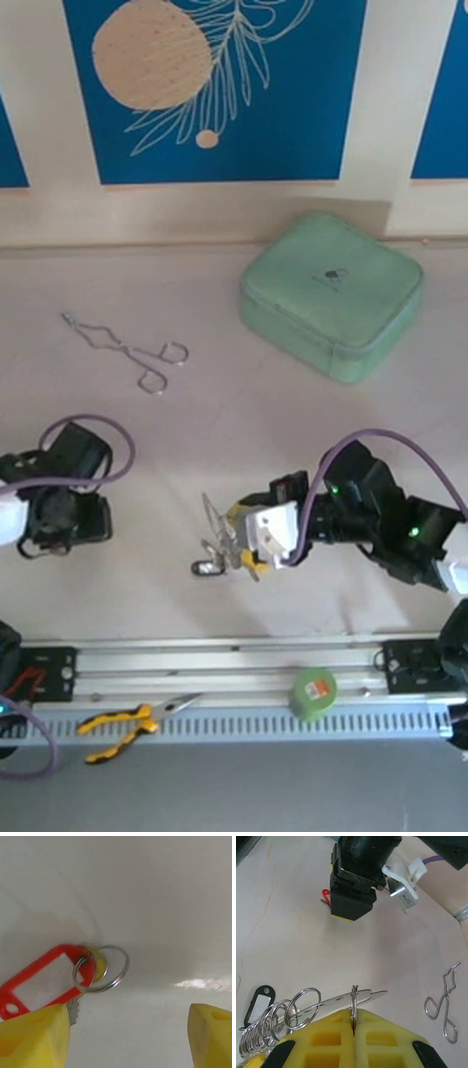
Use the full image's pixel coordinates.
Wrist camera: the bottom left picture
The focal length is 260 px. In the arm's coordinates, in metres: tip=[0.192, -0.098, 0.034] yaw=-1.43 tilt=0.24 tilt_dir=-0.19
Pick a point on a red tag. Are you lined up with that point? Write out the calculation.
Red tag: pixel (41, 986)
Spot straight below the gripper: (124, 989)
Error right in the picture ≈ -0.036 m
Error up in the picture ≈ 0.003 m
Picture right, in the arm's axes = (cos(yaw), sin(yaw)) = (cos(-1.43), sin(-1.43)) = (0.140, -0.990)
Picture up, in the arm's axes = (-sin(yaw), cos(yaw)) = (0.990, 0.140)
Move = error right * picture right + error up * picture up = -0.036 * (0.140, -0.990) + 0.003 * (0.990, 0.140) = (-0.002, 0.036) m
Goal = tip + move = (0.192, -0.098) + (-0.002, 0.036) = (0.190, -0.062) m
Distance to move = sqrt((-0.002)^2 + 0.036^2) = 0.036 m
Lined up (within 0.02 m)? 0.036 >= 0.02, so no
